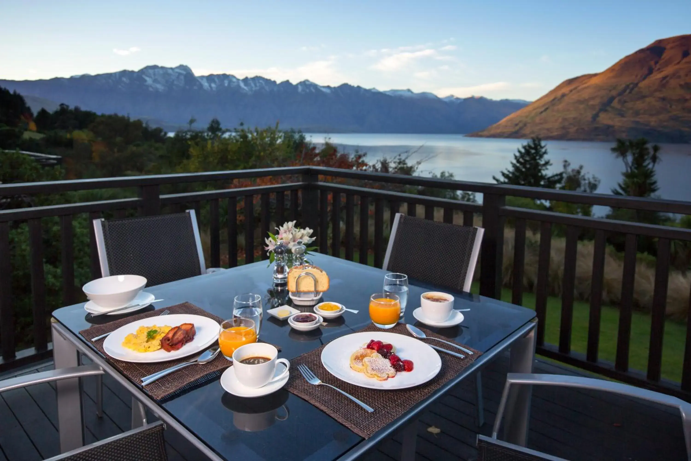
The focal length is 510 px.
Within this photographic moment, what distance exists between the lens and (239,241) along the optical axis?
8828 millimetres

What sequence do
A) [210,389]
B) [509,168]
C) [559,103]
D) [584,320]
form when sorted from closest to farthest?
[210,389] → [584,320] → [559,103] → [509,168]

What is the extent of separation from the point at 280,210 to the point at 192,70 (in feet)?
31.3

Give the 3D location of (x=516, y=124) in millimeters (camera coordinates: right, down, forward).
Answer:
(4173, -2584, 12492)

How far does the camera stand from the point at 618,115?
11102 mm

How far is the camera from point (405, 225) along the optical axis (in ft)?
7.81

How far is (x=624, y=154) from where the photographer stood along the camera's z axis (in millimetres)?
10938

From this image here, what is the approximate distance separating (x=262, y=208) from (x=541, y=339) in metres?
2.15

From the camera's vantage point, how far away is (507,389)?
54.0 inches

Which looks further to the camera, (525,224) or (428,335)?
(525,224)

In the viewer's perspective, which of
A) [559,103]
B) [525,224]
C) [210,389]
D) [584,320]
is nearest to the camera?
[210,389]

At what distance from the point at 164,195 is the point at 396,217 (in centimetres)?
164

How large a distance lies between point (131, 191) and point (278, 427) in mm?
11428

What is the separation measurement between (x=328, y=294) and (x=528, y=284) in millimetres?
5118

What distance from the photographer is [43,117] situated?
10.6m

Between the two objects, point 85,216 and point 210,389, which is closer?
point 210,389

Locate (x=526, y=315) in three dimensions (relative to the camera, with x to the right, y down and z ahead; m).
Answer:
(0.58, 0.27, 1.64)

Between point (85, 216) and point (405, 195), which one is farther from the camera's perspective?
point (85, 216)

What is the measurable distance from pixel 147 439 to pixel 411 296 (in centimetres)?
102

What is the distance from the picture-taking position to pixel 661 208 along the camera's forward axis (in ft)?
7.59

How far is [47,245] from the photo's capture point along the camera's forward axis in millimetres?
8477

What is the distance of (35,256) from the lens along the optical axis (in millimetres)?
2797

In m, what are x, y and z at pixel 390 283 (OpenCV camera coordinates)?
(0.15, 0.17, 1.64)
